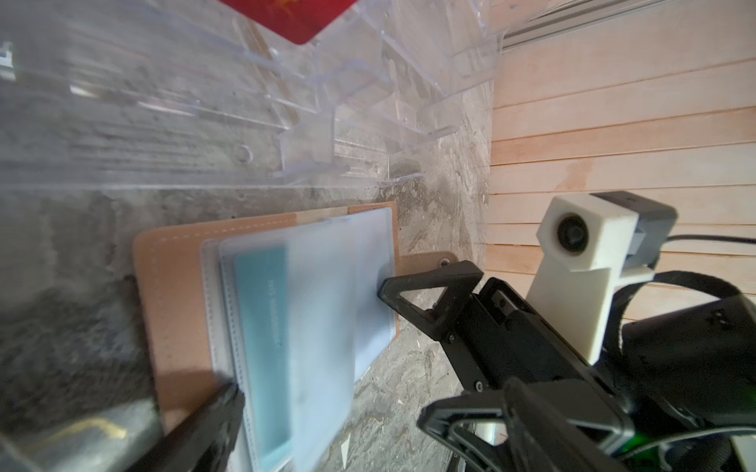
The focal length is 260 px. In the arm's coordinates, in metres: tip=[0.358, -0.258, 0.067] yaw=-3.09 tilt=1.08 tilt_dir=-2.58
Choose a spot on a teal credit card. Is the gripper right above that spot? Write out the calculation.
Teal credit card: at (262, 318)
Where the gripper would land: (288, 361)
Error right in the picture ≈ -0.013 m
Error up in the picture ≈ 0.022 m
Picture right, in the arm's axes = (cos(yaw), sin(yaw)) = (cos(-3.09), sin(-3.09)) = (-0.999, -0.052)
Picture up, in the arm's axes = (-sin(yaw), cos(yaw)) = (0.052, -0.999)
Move = error right · picture right + error up · picture up = -0.013 · (-0.999, -0.052) + 0.022 · (0.052, -0.999) = (0.014, -0.021) m
Goal = tip + move = (0.358, -0.258) + (0.014, -0.021) = (0.372, -0.279) m
Length of the move = √(0.014² + (-0.021)²) = 0.025 m
Lined up (within 0.02 m)? 0.025 ≥ 0.02, so no
